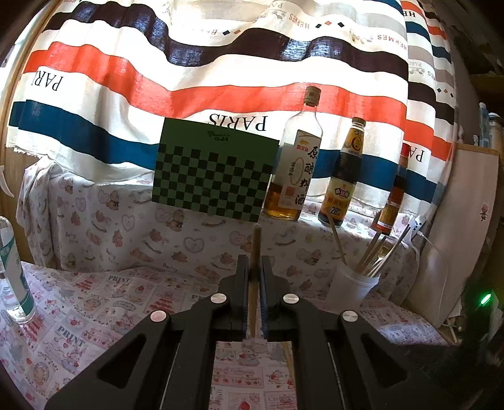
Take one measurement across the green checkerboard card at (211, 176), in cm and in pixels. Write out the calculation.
Physical span ≈ 13.1 cm
Edges: (204, 213), (223, 126)
Apparent span = sqrt((223 - 204)^2 + (213 - 126)^2) = 89 px
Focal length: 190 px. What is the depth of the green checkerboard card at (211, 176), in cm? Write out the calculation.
Distance = focal length * physical span / apparent span = 190 * 13.1 / 89 = 28.0 cm
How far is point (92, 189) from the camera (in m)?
0.274
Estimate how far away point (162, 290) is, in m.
0.287
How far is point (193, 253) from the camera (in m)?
0.323
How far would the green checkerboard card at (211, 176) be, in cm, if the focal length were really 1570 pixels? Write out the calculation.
Distance = focal length * physical span / apparent span = 1570 * 13.1 / 89 = 231.1 cm
